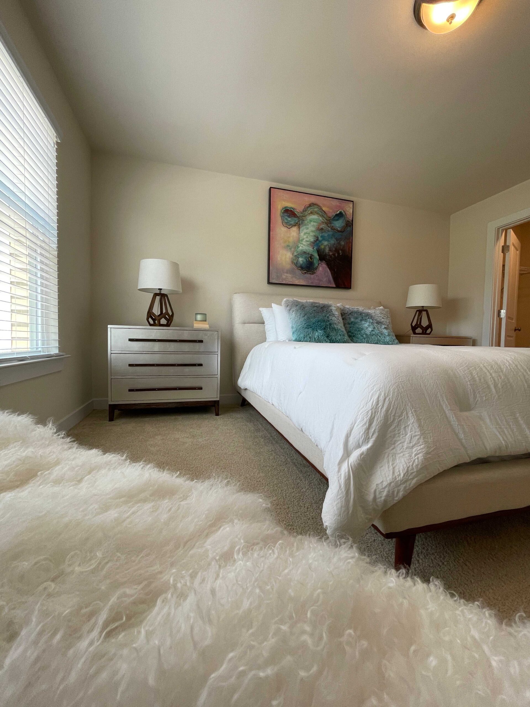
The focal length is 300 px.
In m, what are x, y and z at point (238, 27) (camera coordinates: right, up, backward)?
(-0.15, 1.83, -1.69)

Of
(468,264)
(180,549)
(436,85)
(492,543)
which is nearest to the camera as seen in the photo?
(180,549)

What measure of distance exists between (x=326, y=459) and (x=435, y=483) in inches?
12.7

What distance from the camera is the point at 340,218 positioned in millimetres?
3508

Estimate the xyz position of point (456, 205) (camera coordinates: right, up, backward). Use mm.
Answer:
(2434, 1871, -3814)

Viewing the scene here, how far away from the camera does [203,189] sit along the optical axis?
313 cm

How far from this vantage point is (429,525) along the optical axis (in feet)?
2.94

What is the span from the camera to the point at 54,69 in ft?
6.47

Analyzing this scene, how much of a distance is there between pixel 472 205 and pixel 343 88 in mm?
2696

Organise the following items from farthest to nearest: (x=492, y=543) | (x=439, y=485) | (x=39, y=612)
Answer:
(x=492, y=543), (x=439, y=485), (x=39, y=612)

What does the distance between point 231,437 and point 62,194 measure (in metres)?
2.09

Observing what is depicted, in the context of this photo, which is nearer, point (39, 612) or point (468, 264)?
point (39, 612)

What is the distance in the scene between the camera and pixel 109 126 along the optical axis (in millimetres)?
2510

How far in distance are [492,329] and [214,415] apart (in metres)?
3.37

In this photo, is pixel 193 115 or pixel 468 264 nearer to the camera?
pixel 193 115

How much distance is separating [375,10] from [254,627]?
2.51 metres

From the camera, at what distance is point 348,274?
11.8ft

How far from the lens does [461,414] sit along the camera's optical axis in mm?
937

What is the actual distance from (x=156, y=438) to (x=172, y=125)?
250 centimetres

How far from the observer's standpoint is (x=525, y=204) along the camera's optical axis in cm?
323

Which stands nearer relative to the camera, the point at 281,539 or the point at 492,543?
the point at 281,539

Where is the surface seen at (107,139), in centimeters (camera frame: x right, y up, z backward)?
(-140, 190, -267)

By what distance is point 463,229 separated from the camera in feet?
12.9
